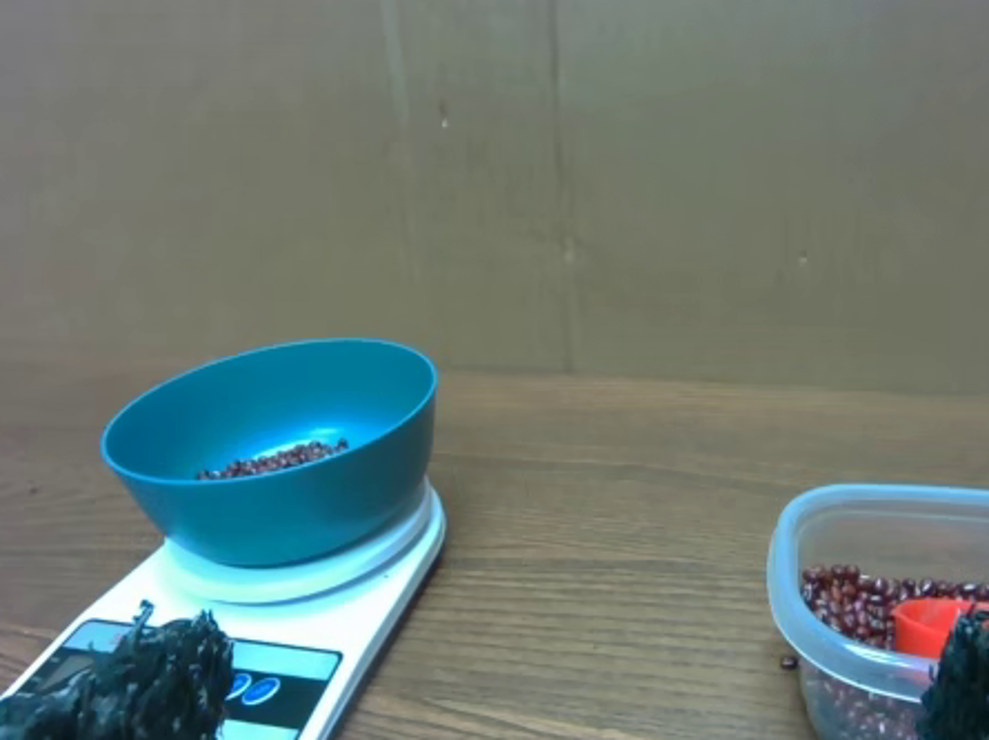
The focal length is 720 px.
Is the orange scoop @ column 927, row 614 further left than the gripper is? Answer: nope
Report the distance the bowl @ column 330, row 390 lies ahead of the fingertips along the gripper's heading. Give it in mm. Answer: ~349 mm
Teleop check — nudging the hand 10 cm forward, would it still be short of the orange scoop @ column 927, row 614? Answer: yep
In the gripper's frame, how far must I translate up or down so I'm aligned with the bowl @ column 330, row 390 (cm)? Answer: 11.7 cm down
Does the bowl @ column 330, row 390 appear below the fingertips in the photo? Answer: nope
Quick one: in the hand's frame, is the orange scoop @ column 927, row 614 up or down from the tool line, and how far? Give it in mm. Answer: 135 mm down
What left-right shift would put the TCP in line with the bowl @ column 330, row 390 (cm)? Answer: 16.7 cm left
